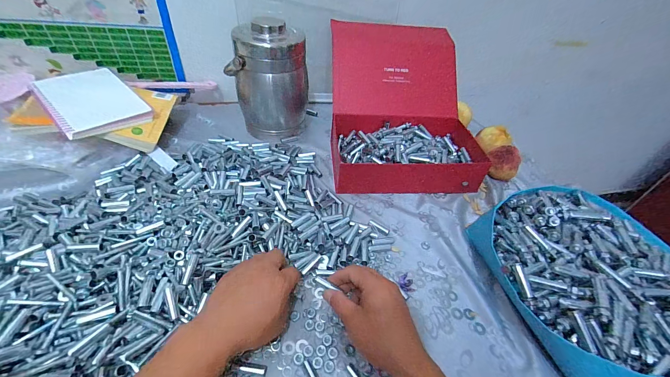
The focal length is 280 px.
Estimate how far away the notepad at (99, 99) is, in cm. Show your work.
Edges: (31, 84), (152, 117)
Physical size: about 25.9 cm
Size in pixels = sqrt((152 - 31)^2 + (117 - 84)^2) = 125 px
Depth = focal length * physical size / size in pixels = 280 * 25.9 / 125 = 58.0 cm
